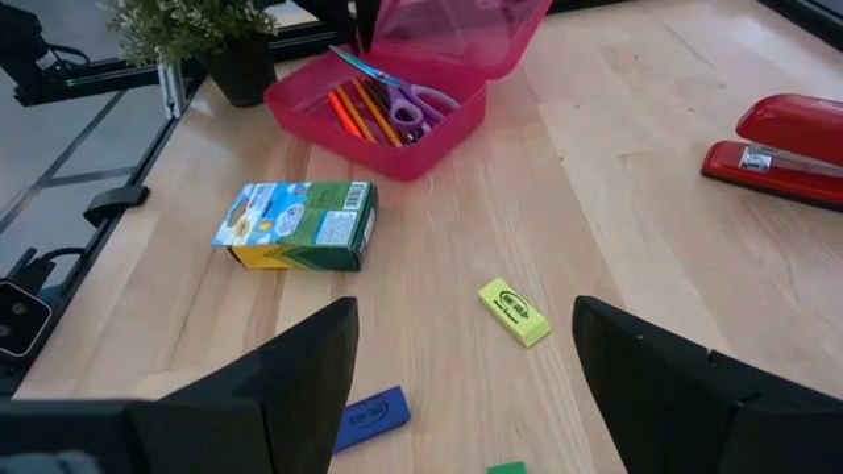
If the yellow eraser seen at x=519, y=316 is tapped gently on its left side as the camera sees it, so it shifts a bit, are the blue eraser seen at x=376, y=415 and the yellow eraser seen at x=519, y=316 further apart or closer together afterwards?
Further apart.
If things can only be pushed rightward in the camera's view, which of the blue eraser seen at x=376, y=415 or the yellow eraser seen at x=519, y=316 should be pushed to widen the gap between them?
The yellow eraser.
